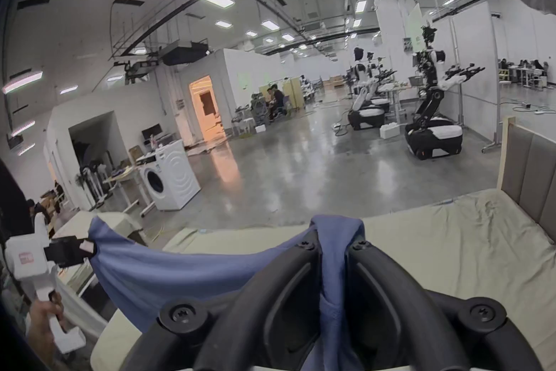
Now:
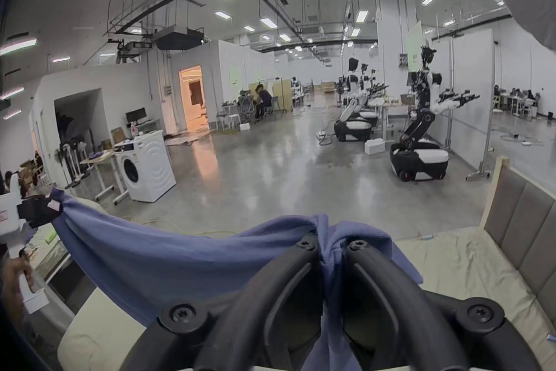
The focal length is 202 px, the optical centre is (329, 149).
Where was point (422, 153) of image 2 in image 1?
[436, 130]
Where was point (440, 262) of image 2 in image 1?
[461, 222]
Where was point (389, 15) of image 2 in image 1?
[387, 2]
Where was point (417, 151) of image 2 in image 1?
[430, 129]
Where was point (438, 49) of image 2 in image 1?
[438, 27]
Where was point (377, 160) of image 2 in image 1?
[394, 143]
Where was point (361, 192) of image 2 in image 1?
[381, 174]
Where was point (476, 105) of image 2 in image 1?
[483, 78]
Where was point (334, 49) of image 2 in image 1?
[339, 42]
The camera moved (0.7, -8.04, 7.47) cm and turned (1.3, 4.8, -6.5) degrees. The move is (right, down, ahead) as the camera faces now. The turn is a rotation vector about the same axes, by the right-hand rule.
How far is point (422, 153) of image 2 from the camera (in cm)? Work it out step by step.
In image 1: (436, 130)
Lens distortion: too large to triangulate
Depth by eye ≈ 215.9 cm
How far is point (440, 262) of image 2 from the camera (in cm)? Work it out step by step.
In image 1: (461, 222)
Lens distortion: too large to triangulate
Depth by eye ≈ 68.1 cm
